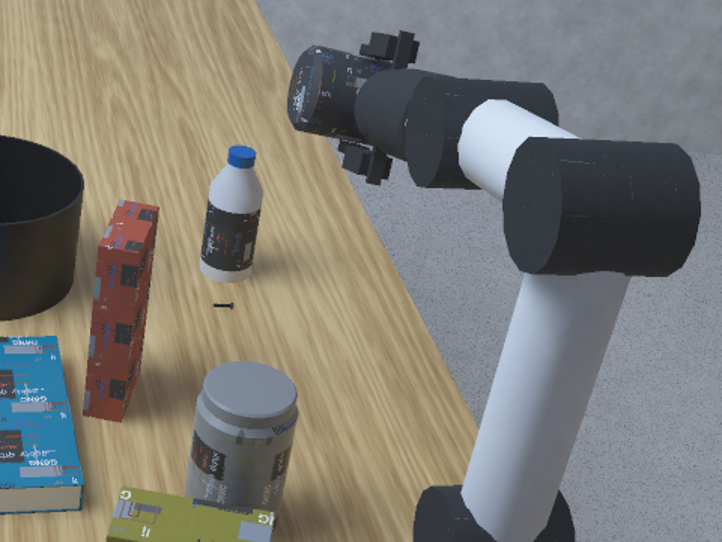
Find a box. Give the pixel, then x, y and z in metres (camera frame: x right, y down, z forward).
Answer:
[119,309], at (-0.215, 0.034, 1.220)

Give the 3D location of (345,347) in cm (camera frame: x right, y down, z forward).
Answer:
(-1.7, 8.1, 146.4)

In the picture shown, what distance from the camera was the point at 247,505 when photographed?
1.136m

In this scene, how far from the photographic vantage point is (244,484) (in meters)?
1.124

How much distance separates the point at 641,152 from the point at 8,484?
2.042ft

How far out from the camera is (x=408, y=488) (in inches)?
50.26

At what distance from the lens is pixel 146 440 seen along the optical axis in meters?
1.267

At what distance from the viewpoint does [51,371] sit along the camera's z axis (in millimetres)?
1284

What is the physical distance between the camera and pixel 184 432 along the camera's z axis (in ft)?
4.223

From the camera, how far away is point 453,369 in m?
2.898

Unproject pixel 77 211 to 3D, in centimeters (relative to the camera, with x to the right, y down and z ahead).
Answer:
(-29.1, -6.1, 140.7)

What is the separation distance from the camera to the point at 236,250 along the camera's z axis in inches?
59.60
